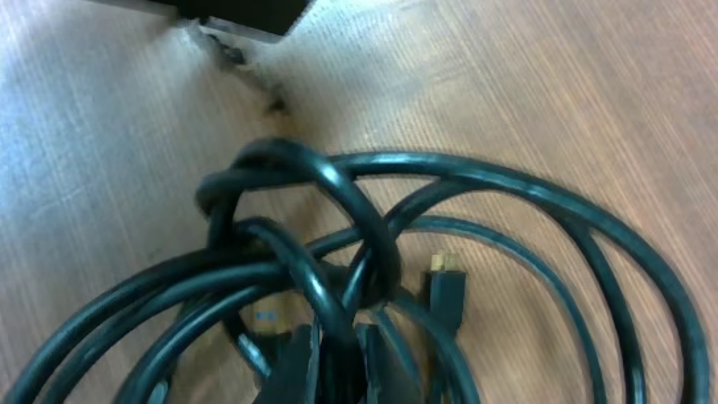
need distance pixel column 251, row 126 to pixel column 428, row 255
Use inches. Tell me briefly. Approximately 3.3 inches.
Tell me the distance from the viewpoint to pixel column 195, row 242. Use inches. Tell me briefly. I'd say 6.0 inches.
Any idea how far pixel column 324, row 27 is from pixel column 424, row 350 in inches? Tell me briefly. Roughly 5.2 inches in a straight line.
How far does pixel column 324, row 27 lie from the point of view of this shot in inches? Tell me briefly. Somewhere near 6.8 inches.
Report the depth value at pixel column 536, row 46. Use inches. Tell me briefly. Depth: 7.3 inches.
